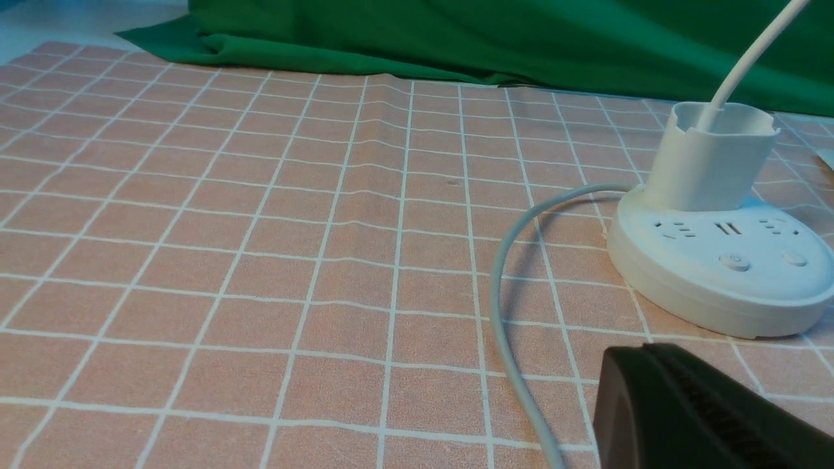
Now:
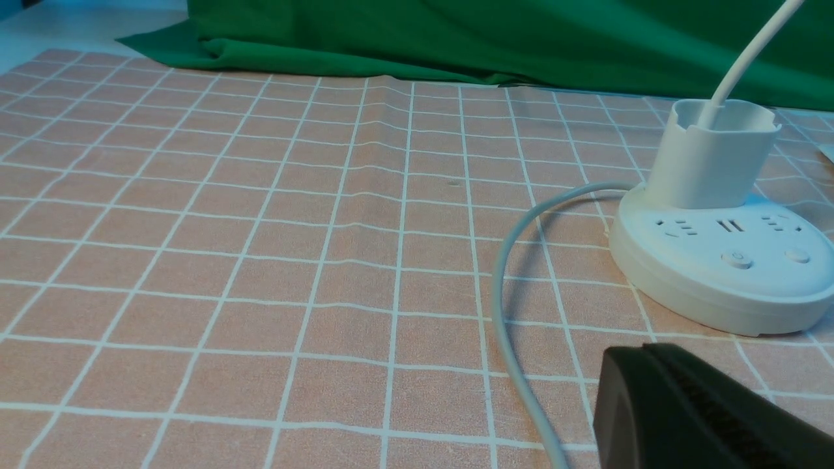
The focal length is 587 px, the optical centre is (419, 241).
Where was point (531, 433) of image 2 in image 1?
[528, 433]
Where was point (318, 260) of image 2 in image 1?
[316, 257]
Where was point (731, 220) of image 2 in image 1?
[729, 223]
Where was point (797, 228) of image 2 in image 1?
[795, 231]
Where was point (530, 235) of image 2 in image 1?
[528, 235]
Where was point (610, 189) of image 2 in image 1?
[609, 191]
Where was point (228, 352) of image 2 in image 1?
[225, 348]
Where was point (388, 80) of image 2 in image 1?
[388, 78]
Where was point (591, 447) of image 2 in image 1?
[588, 447]
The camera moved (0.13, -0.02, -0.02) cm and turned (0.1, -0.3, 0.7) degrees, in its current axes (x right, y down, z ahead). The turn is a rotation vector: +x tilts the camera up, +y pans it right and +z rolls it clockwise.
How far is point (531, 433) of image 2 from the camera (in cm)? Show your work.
In image 1: (528, 433)
Lens distortion: small
Corrected for the turn = (528, 433) rotated by (-0.1, 0.3, -0.7) degrees = (534, 433)
Shift in x = 534 − 531 = 3 px, too small to triangulate
Depth by eye ≈ 27.4 cm
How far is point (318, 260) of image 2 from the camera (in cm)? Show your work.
In image 1: (316, 257)
Lens distortion: small
Corrected for the turn = (316, 257) rotated by (-0.1, 0.3, -0.7) degrees = (319, 259)
Shift in x = 319 − 318 = 1 px, too small to triangulate
Depth by eye ≈ 36.7 cm
